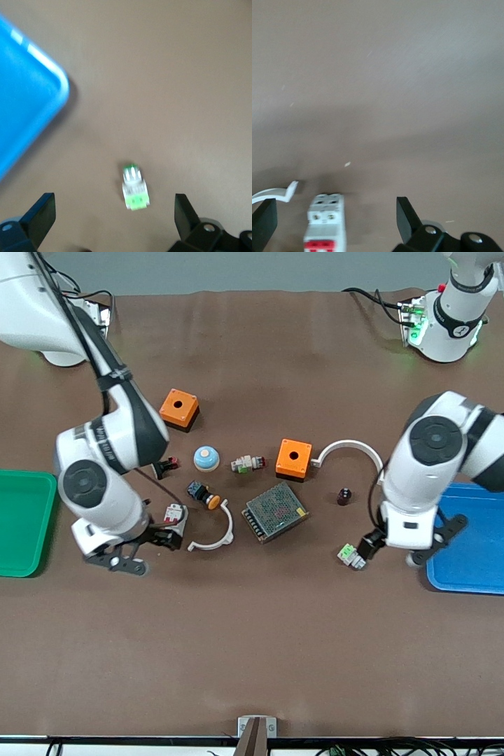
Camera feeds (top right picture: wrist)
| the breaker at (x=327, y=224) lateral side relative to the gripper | left |
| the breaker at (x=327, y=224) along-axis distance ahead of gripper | 62 millimetres |
